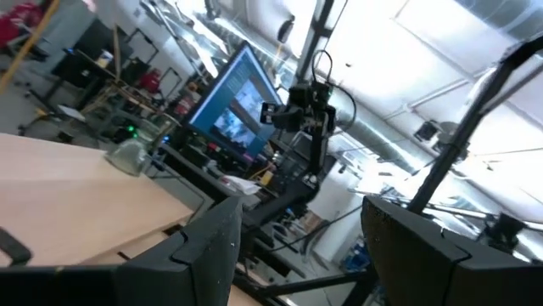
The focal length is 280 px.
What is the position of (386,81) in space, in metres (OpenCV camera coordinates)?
(1.524, -1.009, 3.701)

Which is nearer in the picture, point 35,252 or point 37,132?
point 35,252

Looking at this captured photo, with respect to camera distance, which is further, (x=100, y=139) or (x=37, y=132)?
(x=100, y=139)

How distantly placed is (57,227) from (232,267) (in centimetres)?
20.9

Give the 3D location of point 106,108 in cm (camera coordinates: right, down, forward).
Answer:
(-221.8, -62.8, 361.2)

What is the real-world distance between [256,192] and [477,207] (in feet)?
14.156

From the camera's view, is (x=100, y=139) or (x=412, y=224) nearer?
(x=412, y=224)

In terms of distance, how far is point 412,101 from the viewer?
12.222 ft

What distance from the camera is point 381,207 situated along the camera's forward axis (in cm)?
9.1

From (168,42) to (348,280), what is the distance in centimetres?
493.7

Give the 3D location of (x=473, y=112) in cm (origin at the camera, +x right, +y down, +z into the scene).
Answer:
(56.3, -12.2, 76.9)

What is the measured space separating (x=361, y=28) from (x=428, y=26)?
2.402 ft

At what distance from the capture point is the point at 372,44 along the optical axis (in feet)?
10.637

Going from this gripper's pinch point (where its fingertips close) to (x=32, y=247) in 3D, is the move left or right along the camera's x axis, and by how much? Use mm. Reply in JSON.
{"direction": "left", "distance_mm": 176}

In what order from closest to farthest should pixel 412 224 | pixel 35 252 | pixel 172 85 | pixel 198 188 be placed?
pixel 412 224, pixel 35 252, pixel 198 188, pixel 172 85

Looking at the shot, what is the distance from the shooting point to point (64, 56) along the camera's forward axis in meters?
3.655

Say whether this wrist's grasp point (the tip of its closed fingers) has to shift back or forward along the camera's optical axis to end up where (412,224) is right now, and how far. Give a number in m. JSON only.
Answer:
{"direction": "back", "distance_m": 0.032}

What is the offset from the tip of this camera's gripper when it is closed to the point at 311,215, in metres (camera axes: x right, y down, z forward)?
(0.644, 1.006, 4.625)

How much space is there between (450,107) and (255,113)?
9.985 ft

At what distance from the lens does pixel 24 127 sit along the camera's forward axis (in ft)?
7.722

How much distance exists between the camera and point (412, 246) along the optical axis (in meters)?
0.073

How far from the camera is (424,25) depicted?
2650 millimetres

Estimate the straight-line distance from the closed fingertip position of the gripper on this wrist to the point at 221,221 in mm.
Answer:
38

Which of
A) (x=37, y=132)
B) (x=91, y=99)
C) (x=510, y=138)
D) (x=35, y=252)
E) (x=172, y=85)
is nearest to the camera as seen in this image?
(x=35, y=252)

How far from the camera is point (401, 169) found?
15.569 feet

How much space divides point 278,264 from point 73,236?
2.991 ft

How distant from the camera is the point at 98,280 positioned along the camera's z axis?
36 mm
